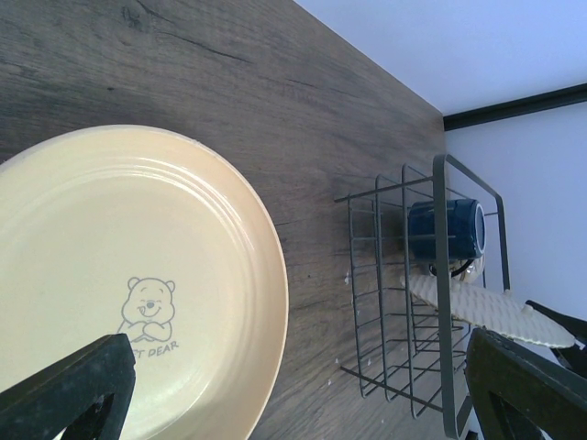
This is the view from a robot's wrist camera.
**Question:** What's the depth to the spot at x=103, y=262?
**Answer:** ~18.5 cm

**Question:** Please tell me the depth of the spot at x=238, y=223 as seen from the camera.
**Answer:** ~25.1 cm

**Question:** Does the spot at x=165, y=81 appear deeper in the image than the spot at x=244, y=162? Write 1 for yes and 0 for no.
**Answer:** 0

**Question:** Judge whether the spot at x=388, y=406 lies more than 80 cm away from the camera. Write 1 for yes and 0 for no.
**Answer:** 0

